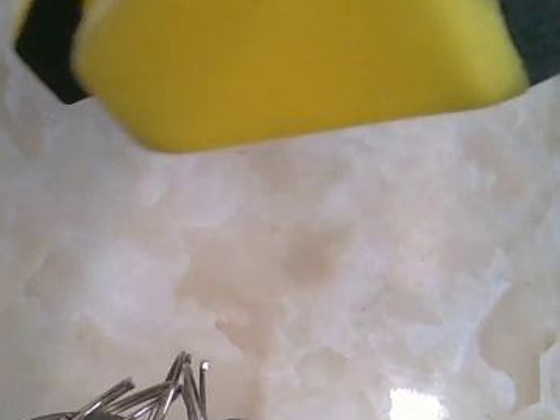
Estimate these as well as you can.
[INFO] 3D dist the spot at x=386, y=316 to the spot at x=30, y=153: 5.6 inches.
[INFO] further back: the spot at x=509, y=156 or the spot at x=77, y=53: The spot at x=509, y=156.
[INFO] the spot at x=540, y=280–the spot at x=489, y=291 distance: 0.9 inches.
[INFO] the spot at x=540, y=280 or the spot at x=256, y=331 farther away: The spot at x=540, y=280.
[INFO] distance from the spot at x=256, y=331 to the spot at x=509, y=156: 5.6 inches.
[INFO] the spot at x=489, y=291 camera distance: 9.3 inches.
